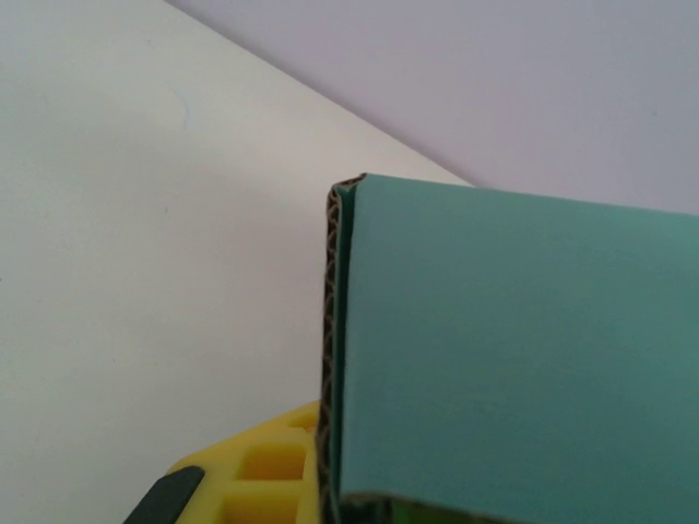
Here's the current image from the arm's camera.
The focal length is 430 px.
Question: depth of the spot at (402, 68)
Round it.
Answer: Approximately 17 inches

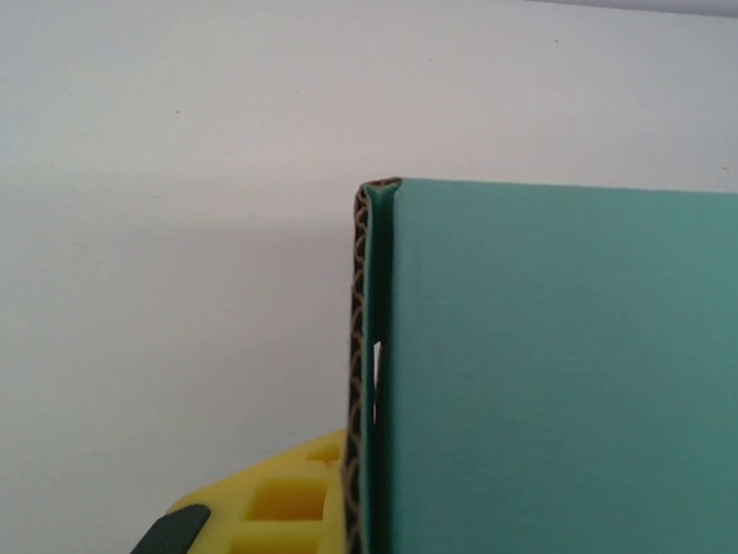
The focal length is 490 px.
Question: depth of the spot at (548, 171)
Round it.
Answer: Approximately 13 inches

